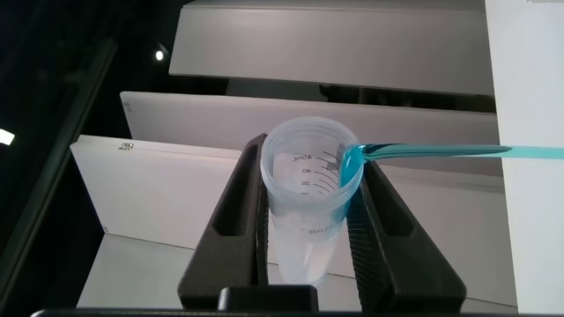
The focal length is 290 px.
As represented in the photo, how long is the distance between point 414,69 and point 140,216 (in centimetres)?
138.3

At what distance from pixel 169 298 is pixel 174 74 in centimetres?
112.8

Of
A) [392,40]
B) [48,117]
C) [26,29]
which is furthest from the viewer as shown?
[48,117]

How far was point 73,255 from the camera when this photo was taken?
2480 mm

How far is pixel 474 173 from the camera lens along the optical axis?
93.8 centimetres

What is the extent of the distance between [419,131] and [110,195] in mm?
1155

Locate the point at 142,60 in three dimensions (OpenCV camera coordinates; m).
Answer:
(-1.254, -0.910, 2.639)

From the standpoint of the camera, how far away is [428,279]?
6.7 cm

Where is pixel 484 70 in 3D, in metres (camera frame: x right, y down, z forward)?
(0.954, -0.401, 1.298)

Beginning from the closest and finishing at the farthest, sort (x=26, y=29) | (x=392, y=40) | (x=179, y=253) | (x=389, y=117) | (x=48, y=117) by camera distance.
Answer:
(x=389, y=117) < (x=179, y=253) < (x=392, y=40) < (x=26, y=29) < (x=48, y=117)

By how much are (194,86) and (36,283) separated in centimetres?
231.4

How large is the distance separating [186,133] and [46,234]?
2110 millimetres

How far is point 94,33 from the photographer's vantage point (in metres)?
2.45

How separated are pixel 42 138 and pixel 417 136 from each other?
2713 millimetres

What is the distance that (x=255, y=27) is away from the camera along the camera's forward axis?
4.874 feet

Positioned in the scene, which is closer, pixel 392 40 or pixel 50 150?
pixel 392 40

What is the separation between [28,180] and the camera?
7.529 feet

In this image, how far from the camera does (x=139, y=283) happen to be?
112.8 centimetres

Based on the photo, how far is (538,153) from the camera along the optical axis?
0.832 feet

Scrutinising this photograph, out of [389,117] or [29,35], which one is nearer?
[389,117]

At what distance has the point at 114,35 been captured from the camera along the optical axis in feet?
8.32

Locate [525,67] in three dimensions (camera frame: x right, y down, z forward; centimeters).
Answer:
(25.1, -9.1, 28.4)

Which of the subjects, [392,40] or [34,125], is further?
[34,125]
